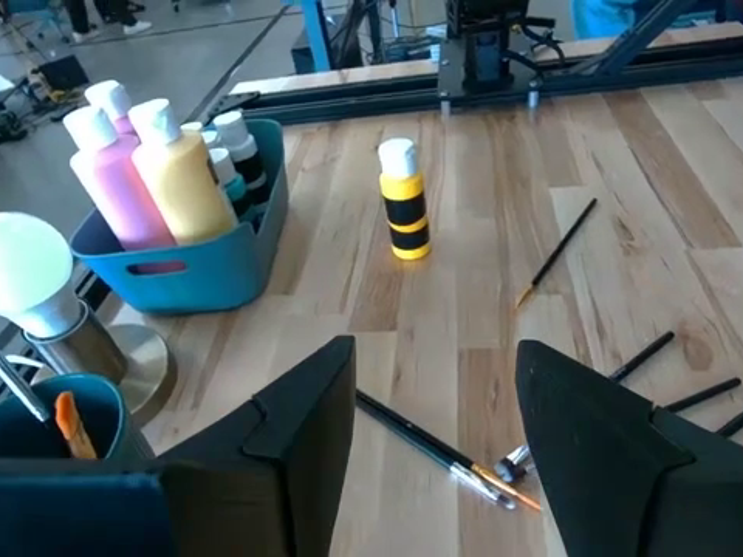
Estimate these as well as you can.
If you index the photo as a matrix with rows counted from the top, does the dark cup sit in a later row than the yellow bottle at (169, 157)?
Yes
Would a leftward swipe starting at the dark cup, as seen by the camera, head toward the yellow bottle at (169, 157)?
No
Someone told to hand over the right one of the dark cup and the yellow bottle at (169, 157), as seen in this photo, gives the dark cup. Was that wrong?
Yes
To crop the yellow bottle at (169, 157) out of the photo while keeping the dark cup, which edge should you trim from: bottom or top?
Top
